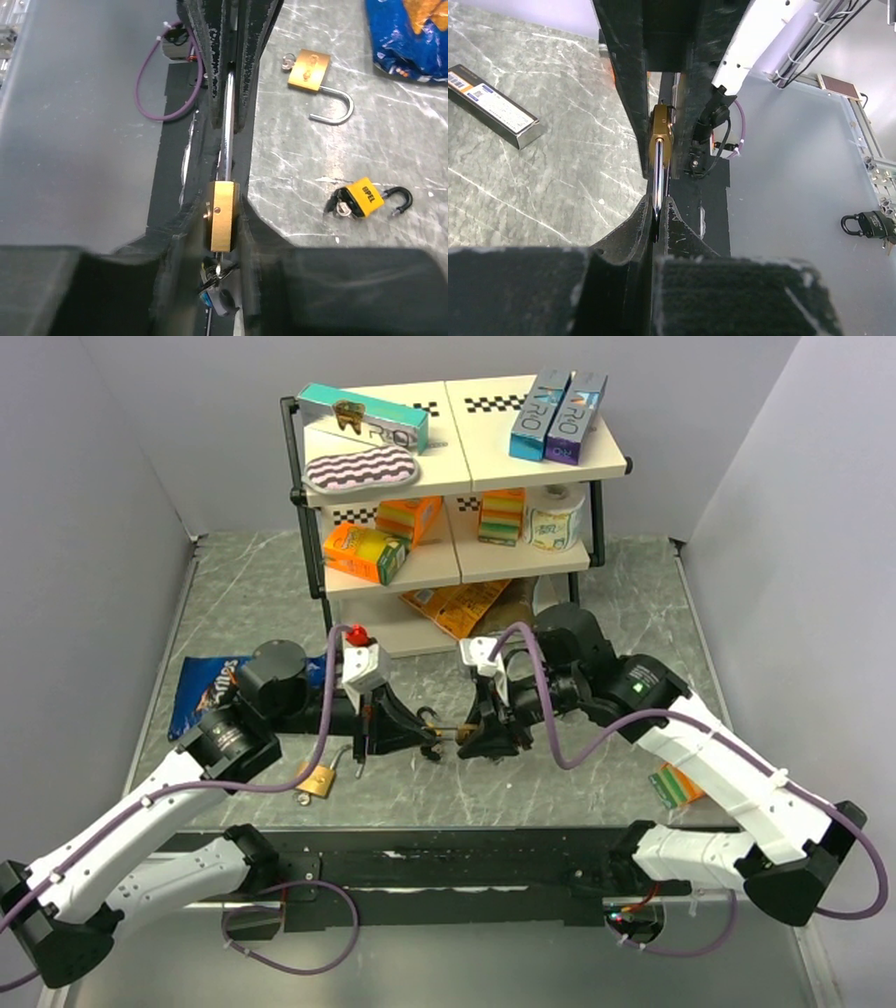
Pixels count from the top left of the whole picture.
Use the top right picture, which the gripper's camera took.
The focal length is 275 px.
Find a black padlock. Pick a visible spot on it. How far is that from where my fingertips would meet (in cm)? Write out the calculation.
Where the fingertips would meet: pixel (660, 202), depth ≈ 14.9 cm
Black padlock: pixel (868, 224), depth ≈ 55.4 cm
Ahead = object depth − fingertip depth = 55.4 − 14.9 = 40.5 cm
Right of the fingertips ≈ 41.0 cm
Down from the fingertips ≈ 9.5 cm
Total distance = √(ahead² + right² + down²) = √(40.5² + 41.0² + 9.5²) = 58.4 cm
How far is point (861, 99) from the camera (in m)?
0.854
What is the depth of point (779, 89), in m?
0.758
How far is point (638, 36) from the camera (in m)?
0.125
